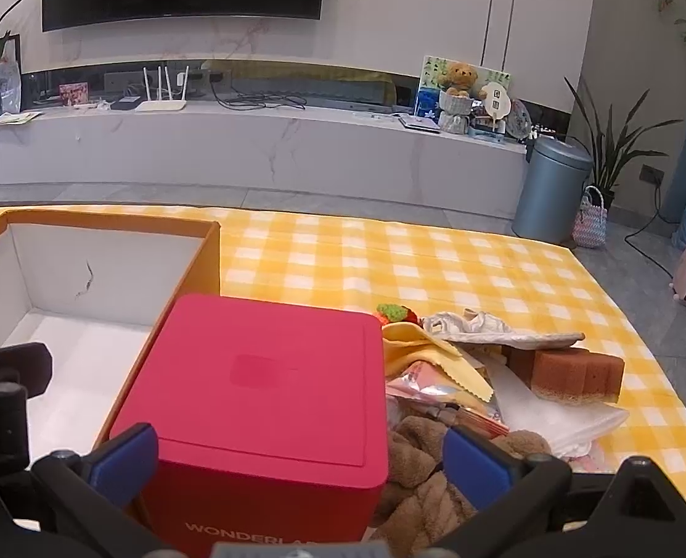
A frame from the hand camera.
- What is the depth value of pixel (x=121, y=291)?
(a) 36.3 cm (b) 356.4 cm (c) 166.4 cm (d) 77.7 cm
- (a) 36.3 cm
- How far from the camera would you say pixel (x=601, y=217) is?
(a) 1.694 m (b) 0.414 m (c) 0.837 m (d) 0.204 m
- (a) 1.694 m
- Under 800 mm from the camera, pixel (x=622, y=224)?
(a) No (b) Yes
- (a) No
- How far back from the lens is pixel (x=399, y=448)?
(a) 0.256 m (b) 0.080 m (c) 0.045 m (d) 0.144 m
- (a) 0.256 m
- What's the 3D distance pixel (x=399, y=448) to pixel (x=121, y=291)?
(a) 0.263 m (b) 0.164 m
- (a) 0.263 m
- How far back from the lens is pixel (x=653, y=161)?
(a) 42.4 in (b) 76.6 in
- (b) 76.6 in
